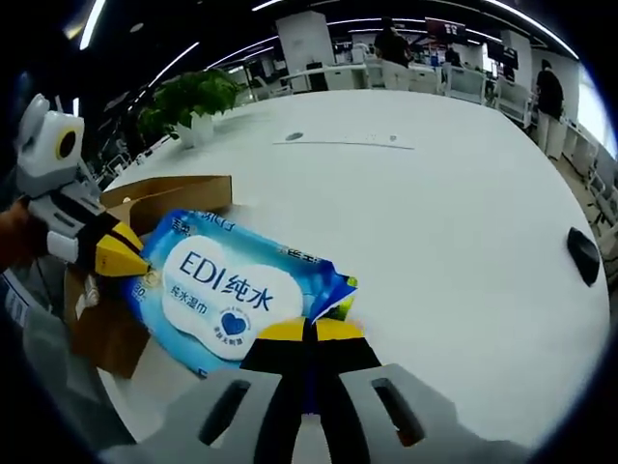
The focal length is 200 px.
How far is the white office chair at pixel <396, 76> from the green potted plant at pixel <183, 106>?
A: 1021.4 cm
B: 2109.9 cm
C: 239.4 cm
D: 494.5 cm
C
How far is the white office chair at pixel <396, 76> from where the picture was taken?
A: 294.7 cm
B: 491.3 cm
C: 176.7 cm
C
